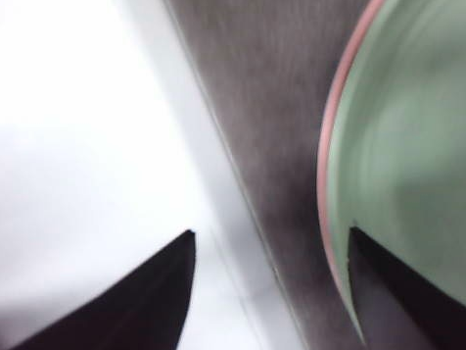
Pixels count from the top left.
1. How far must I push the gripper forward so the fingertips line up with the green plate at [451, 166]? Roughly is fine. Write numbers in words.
Fifty-three millimetres
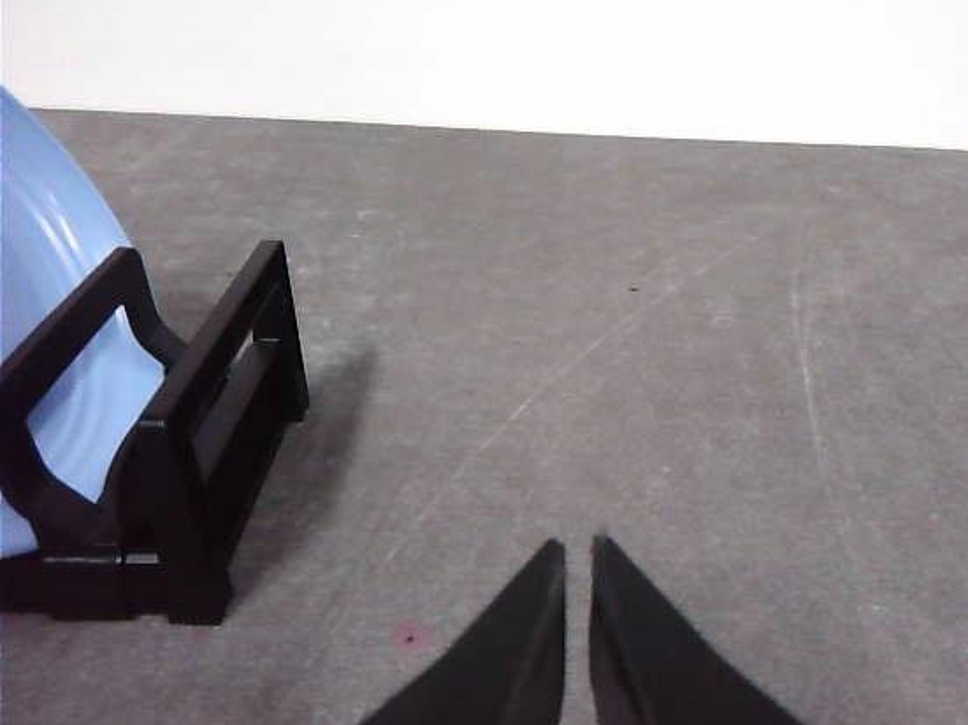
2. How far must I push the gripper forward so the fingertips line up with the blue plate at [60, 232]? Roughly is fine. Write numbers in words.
Two hundred millimetres
